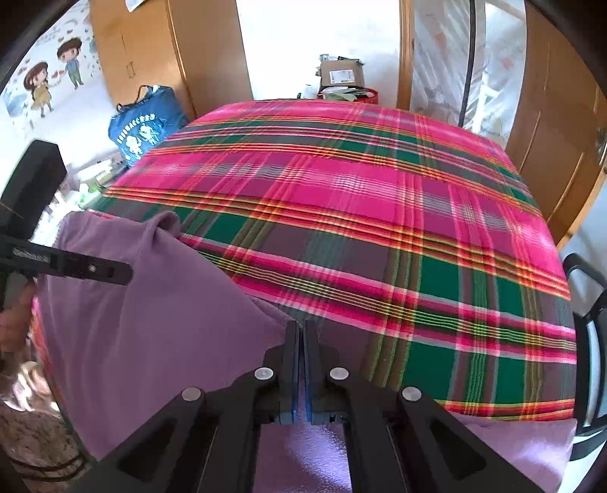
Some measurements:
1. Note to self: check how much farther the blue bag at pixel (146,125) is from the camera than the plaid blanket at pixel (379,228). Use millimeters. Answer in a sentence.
The extra depth of the blue bag at pixel (146,125) over the plaid blanket at pixel (379,228) is 381 mm.
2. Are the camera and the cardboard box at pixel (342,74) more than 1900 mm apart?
no
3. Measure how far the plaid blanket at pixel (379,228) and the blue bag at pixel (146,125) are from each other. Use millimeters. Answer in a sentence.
The distance of the plaid blanket at pixel (379,228) from the blue bag at pixel (146,125) is about 870 mm.
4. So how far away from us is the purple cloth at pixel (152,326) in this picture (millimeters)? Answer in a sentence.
The camera sees the purple cloth at pixel (152,326) at a depth of 136 mm.
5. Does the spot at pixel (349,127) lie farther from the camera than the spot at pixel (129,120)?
no
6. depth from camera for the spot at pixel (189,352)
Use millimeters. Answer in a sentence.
Relative to the camera, the spot at pixel (189,352) sits at a depth of 128 mm.
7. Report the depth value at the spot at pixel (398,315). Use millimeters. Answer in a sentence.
The picture puts the spot at pixel (398,315) at a depth of 153 mm.
